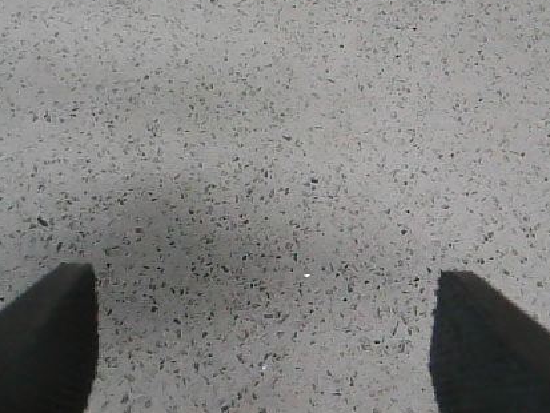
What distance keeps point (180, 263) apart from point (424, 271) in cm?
10.4

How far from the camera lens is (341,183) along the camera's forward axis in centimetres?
29.5

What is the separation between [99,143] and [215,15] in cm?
8.8

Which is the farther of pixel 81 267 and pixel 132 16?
pixel 132 16

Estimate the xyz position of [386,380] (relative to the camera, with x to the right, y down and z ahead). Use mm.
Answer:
(44, 68, 268)

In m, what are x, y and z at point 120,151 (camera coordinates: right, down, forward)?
(-0.069, -0.025, 0.290)

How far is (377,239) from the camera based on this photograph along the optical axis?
0.29 meters

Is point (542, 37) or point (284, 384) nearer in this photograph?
point (284, 384)

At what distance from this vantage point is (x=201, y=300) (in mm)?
271

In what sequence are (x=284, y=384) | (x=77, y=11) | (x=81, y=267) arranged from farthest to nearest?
(x=77, y=11) → (x=284, y=384) → (x=81, y=267)

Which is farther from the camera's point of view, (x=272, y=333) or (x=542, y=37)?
(x=542, y=37)

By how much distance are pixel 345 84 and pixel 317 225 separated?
7.4cm

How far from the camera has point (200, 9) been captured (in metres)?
0.32

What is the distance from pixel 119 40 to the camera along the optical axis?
0.31 m

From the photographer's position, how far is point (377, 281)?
281mm

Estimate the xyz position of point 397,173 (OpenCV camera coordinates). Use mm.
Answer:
(56, -15, 300)

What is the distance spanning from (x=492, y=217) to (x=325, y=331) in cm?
9.3

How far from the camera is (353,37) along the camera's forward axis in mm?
324

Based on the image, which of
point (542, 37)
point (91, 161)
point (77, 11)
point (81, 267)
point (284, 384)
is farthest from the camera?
point (542, 37)

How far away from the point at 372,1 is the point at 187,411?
21.5 centimetres

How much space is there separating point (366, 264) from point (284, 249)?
0.04 m

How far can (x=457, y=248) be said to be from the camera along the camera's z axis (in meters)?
0.29

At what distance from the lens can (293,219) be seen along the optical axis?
28.7 cm
